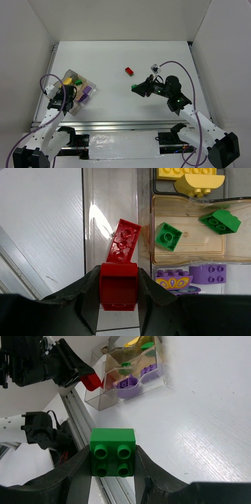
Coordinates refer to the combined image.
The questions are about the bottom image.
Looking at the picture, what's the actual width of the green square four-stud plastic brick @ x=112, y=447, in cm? 3
